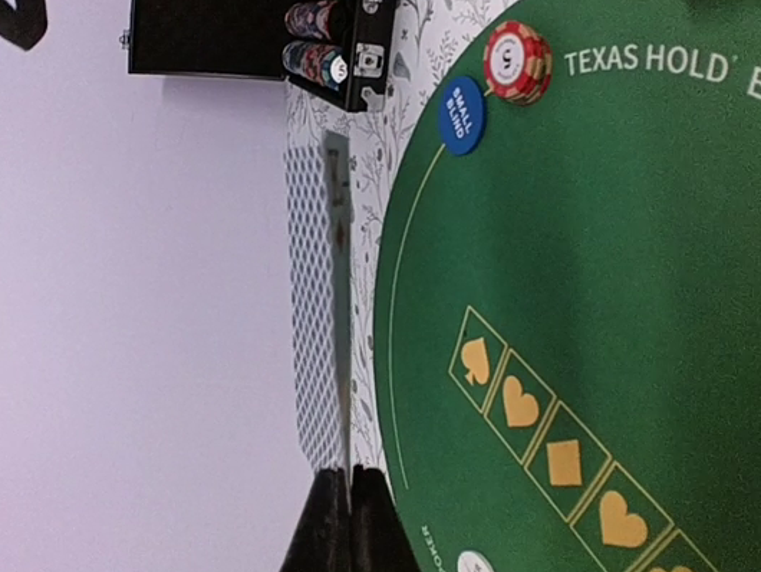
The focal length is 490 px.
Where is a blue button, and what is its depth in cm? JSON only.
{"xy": [461, 112], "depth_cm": 28.5}
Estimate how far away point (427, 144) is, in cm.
33.4
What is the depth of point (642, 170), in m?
0.17
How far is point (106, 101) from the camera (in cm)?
61.1
